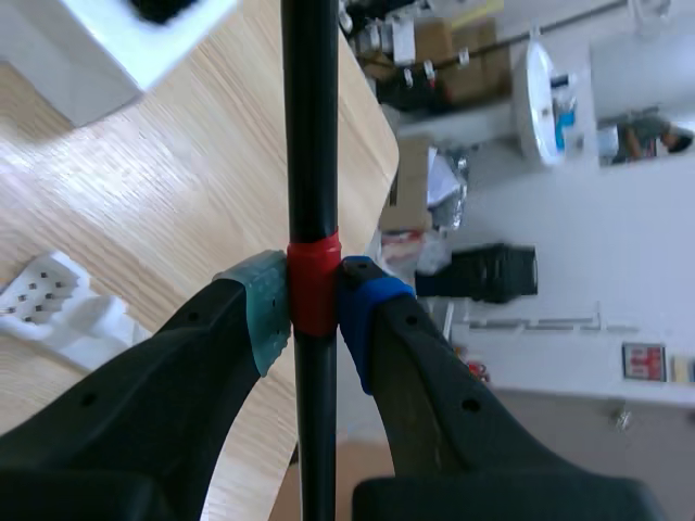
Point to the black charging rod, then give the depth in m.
[310, 107], 0.09 m
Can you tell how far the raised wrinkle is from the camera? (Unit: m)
I can't find the raised wrinkle in this picture.
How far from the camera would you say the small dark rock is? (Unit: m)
I can't find the small dark rock in this picture.
